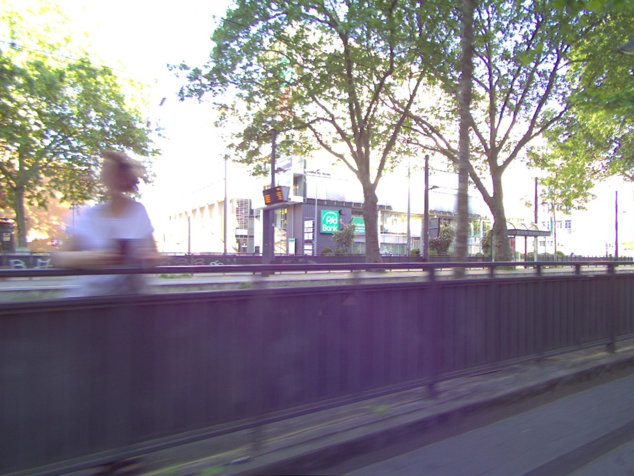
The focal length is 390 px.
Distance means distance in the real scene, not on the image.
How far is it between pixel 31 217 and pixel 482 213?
2476 inches

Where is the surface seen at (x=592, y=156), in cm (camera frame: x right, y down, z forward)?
(3023, -855, 4438)

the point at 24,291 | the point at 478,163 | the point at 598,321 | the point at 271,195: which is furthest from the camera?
the point at 478,163

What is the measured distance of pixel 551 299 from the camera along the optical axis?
3.85 meters

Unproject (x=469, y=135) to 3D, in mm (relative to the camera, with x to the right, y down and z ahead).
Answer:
(1516, -981, 3980)

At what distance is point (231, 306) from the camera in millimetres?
8474

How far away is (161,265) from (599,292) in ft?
15.2

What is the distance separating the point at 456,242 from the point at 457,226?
15cm

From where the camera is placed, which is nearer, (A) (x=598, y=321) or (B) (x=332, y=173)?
(A) (x=598, y=321)

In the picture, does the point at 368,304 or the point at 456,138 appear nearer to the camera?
the point at 456,138

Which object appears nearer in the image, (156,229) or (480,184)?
(156,229)

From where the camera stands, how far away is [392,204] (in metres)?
52.7

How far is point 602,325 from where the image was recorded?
442 cm

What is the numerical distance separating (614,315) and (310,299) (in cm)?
629

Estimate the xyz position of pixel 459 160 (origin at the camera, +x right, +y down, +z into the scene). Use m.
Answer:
(1.40, -0.73, 3.94)

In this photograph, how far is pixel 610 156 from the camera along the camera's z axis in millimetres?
42082

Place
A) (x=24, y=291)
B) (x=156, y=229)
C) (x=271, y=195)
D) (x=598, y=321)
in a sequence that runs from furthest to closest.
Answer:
(x=271, y=195) > (x=24, y=291) > (x=598, y=321) > (x=156, y=229)

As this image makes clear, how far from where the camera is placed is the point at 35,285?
9.29 m

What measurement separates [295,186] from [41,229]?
1209 inches

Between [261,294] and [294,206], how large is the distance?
35.8m

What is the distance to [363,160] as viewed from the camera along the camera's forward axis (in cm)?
1977

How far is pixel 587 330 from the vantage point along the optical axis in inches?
166

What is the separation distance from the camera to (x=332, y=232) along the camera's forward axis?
3953 cm
